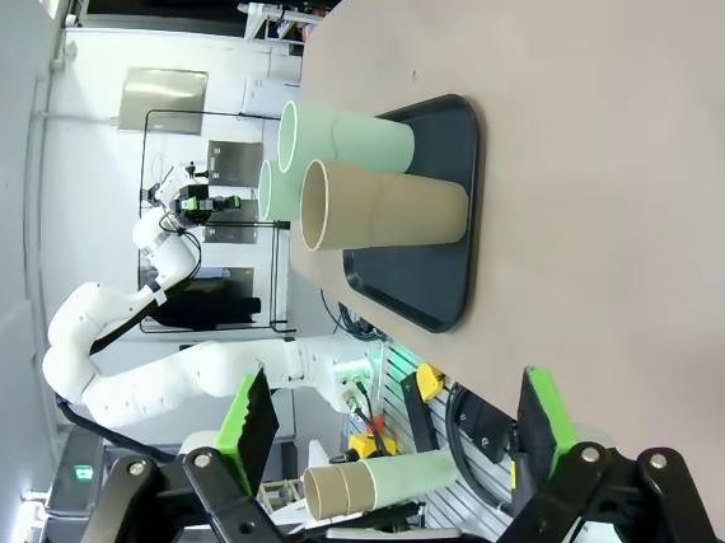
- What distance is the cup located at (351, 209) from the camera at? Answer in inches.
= 15.7
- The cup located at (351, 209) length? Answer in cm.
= 16.9
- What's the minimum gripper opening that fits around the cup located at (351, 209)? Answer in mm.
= 68
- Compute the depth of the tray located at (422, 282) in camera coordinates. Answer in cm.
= 54.6
